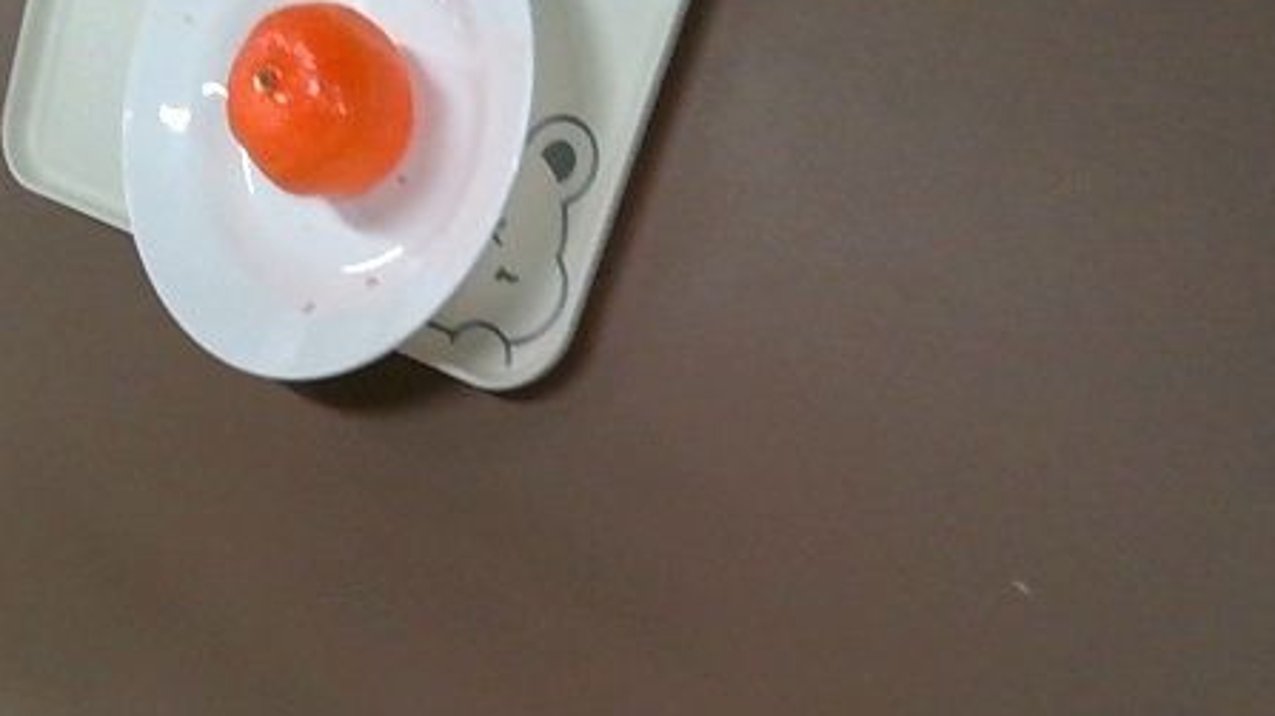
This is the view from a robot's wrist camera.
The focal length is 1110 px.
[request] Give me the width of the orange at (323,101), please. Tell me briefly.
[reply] About 73 millimetres, judging by the image.
